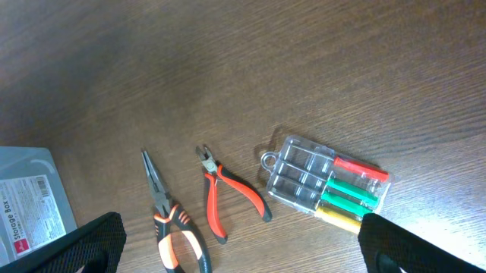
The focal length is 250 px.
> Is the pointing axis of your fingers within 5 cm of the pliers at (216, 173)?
No
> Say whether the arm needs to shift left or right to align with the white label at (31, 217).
left
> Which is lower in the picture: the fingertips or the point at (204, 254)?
The point at (204, 254)
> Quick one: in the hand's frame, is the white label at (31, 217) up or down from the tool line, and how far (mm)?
down by 122
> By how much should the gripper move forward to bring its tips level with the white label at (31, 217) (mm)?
133
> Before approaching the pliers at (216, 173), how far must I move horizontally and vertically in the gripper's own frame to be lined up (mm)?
left by 29 and down by 85
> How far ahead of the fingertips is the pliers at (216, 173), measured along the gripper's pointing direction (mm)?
167
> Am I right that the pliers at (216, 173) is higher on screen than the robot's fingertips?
Yes
